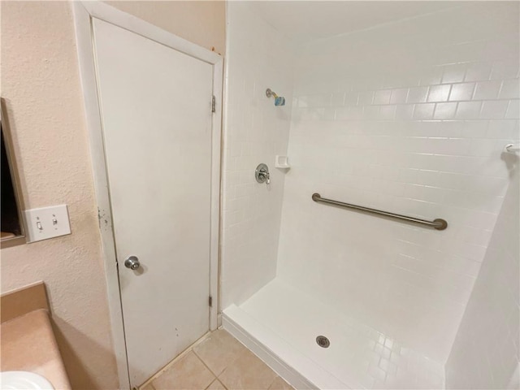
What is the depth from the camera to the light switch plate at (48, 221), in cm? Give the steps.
Edge pixels: (26, 227), (69, 220)
Physical size across the line of sight ≈ 15.8 cm
Apparent size = sqrt((69 - 26)^2 + (227 - 220)^2) = 44 px
Focal length ≈ 220 px
Depth = focal length * physical size / apparent size = 220 * 15.8 / 44 = 79.0 cm
